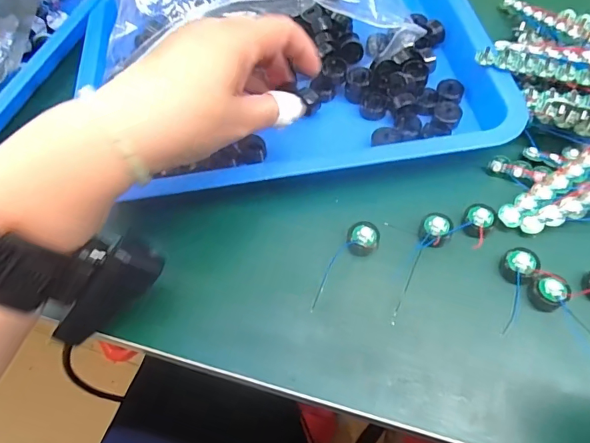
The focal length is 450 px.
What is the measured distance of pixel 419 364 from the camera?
26.4cm

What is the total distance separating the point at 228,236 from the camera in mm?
324

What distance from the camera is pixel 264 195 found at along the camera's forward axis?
1.090ft

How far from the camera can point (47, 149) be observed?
0.21 meters

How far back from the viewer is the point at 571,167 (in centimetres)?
30.7

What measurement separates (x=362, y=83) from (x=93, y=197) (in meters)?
0.23

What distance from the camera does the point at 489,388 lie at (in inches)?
9.98

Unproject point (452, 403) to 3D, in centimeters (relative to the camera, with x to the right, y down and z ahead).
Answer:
(8.7, 10.1, 25.2)

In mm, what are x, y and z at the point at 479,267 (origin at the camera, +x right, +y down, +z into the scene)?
(120, 30, 294)

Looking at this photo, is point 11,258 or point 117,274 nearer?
point 11,258

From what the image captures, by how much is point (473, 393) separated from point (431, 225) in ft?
0.34

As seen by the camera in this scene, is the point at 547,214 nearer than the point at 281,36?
No

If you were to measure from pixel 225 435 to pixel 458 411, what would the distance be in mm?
321

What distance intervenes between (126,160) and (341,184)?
0.578 feet

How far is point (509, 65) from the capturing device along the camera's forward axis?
0.33 metres

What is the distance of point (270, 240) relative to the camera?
338 millimetres

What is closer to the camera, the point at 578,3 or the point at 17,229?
the point at 17,229

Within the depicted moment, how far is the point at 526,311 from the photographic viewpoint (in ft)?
0.90

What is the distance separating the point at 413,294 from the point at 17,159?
0.762 feet

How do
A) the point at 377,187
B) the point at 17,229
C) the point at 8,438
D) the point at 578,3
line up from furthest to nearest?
the point at 8,438, the point at 578,3, the point at 377,187, the point at 17,229

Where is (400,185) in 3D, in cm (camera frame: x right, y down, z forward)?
(8.0, -2.8, 34.3)

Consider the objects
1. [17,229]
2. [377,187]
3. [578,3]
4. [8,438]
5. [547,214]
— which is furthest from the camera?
[8,438]

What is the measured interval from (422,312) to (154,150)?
18.5cm
